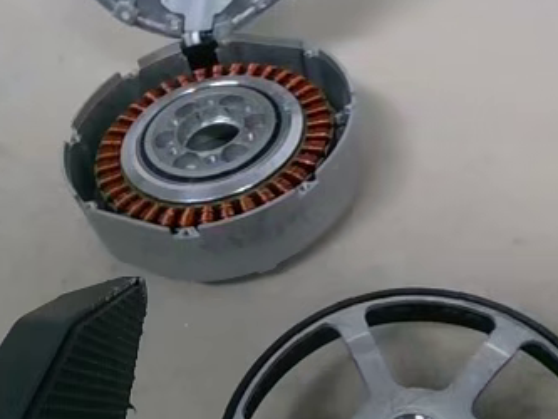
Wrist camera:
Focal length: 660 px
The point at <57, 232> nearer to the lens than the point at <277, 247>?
no

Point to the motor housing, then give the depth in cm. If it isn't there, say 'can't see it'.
<211, 165>, 19.4 centimeters

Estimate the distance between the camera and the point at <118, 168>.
~20.5 centimeters

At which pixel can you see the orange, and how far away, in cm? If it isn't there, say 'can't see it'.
can't see it

